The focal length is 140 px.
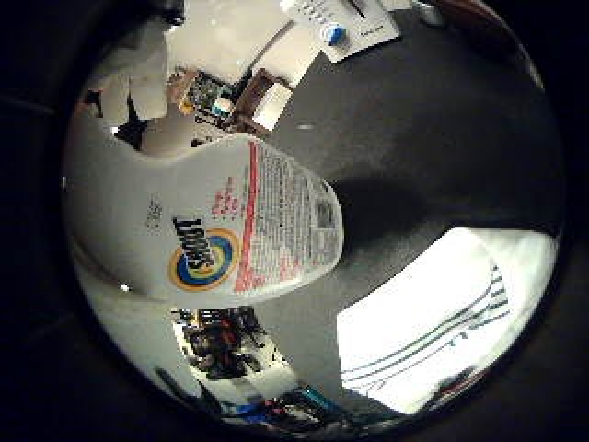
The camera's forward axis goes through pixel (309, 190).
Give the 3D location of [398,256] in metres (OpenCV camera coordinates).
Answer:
(0.073, 0.061, 0.100)

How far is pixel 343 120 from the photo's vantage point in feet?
0.604

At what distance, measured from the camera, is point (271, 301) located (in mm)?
184

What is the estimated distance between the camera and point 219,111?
98.4 centimetres

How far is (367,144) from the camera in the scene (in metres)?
0.150

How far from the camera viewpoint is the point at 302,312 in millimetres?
142

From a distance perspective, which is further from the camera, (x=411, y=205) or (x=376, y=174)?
(x=376, y=174)

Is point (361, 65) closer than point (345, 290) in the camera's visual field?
No

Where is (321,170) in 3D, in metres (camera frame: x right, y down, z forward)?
(0.010, -0.022, 0.188)

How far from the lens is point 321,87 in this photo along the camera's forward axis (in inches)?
9.77

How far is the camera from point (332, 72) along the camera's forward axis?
23.9 cm

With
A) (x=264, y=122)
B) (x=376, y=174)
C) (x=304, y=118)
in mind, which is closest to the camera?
(x=376, y=174)

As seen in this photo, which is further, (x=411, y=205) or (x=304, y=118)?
(x=304, y=118)

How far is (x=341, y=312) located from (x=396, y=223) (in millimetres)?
109

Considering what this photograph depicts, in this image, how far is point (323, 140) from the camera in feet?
0.659

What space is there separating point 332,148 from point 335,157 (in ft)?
0.056

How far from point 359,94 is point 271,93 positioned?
0.746 metres

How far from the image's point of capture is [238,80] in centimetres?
107.7

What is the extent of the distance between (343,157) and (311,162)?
53 millimetres

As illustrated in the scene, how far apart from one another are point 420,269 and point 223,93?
1.545m

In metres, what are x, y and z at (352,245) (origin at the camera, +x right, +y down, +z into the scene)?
(0.039, 0.060, 0.130)

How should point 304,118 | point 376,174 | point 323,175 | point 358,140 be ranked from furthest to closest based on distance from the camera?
point 304,118 > point 323,175 > point 358,140 > point 376,174

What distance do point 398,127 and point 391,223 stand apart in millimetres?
100
